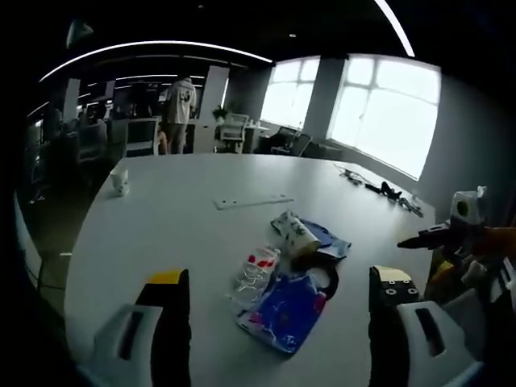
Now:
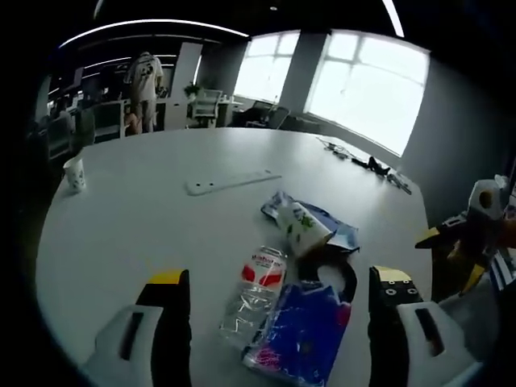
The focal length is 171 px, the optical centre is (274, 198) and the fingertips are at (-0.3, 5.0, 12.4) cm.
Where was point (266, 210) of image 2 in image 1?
[275, 223]
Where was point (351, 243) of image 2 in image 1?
[340, 253]
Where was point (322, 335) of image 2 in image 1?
[299, 313]
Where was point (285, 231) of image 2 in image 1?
[284, 239]
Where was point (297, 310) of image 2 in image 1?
[282, 291]
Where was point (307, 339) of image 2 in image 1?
[285, 312]
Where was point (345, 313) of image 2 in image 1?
[321, 300]
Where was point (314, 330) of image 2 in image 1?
[294, 307]
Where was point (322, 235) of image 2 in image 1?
[309, 240]
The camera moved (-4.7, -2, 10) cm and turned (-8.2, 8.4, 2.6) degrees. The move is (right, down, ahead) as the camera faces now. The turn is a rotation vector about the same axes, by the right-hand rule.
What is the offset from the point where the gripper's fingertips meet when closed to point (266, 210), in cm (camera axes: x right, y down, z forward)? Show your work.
Match in image 1: (275, 223)
Lens distortion: small
With the camera's turn undone = (275, 223) rotated by (8.2, -8.4, -2.6) degrees = (250, 199)
Parallax in x = 250 - 266 = -16 px
Pixels from centre = 250 - 274 = -24 px
Depth = (focal length · move right - pixels from centre · move ahead) / parallax = (171 · (-4.7) - (-24) · 10) / (-16) = (-803.7 - (-240)) / (-16) = -563.7 / (-16) = 35.2 cm
Right of the camera = (x - centre x) · depth / focal length = (266 - 274) · 35.2 / 171 = -1.6 cm
Down from the camera = (y - centre y) · depth / focal length = (210 - 198) · 35.2 / 171 = 2.5 cm
Offset = (right, down, depth) - fingertips = (-1.6, 2.5, 35.2) - (-0.3, 5.0, 12.4) = (-1.3, -2.5, 22.8) cm
If I closed now, would that point be between the fingertips? no
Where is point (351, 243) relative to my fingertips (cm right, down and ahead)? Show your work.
Match in image 1: (340, 253)
Lens distortion: small
With the camera's turn undone = (340, 253) rotated by (8.2, -8.4, -2.6) degrees = (313, 223)
Parallax in x = 313 - 351 = -38 px
Pixels from centre = 313 - 274 = 39 px
Depth = (focal length · move right - pixels from centre · move ahead) / parallax = (171 · (-4.7) - 39 · 10) / (-38) = (-803.7 - 390) / (-38) = -1193.7 / (-38) = 31.4 cm
Right of the camera ≈ 15.6 cm
Down from the camera ≈ 9.0 cm
Offset = (right, down, depth) - fingertips = (15.6, 9.0, 31.4) - (-0.3, 5.0, 12.4) = (15.9, 4.0, 19.0) cm
If I closed now, would that point be between the fingertips? no
